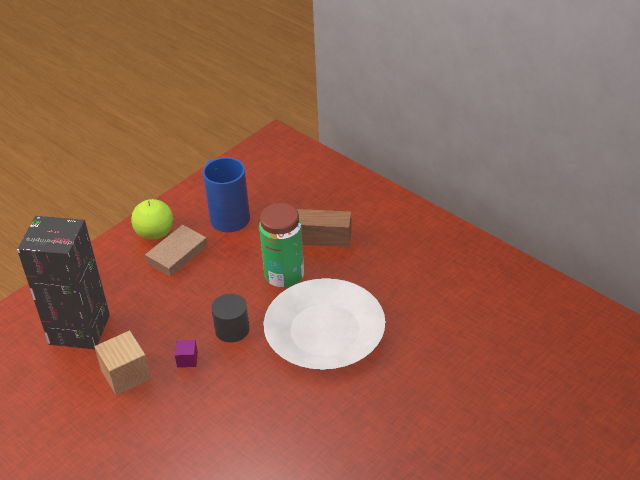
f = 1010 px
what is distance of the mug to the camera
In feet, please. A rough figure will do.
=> Approximately 5 ft.
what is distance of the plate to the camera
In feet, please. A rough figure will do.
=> Approximately 5 ft.
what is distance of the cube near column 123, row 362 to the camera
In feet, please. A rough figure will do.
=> Approximately 5 ft.
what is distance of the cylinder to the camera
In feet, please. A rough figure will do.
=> Approximately 5 ft.
